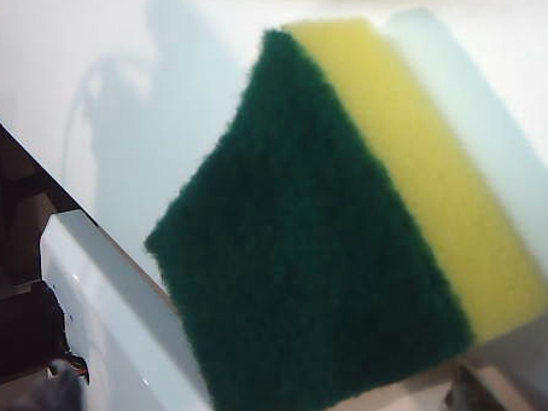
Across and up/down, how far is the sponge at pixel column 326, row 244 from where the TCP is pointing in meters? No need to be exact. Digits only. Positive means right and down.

0.01, -0.01

